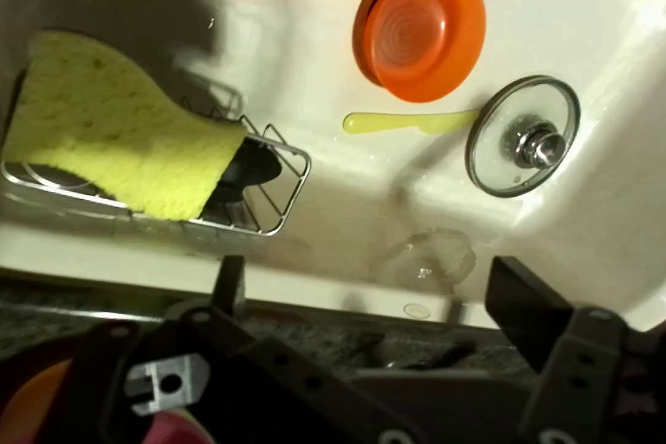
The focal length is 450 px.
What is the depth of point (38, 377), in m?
0.23
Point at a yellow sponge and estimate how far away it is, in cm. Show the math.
Pixel: (99, 127)
Endpoints: (22, 89), (225, 167)
Apparent span = √((225 - 22)² + (167 - 89)²) = 217 px
Actual span ≈ 11.2 cm
Distance from the camera = focal length · actual span / apparent span = 450 · 11.2 / 217 = 23.2 cm
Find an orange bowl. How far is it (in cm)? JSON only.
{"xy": [422, 39], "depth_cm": 45.8}
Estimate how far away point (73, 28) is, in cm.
35.1
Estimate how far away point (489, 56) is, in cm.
49.2
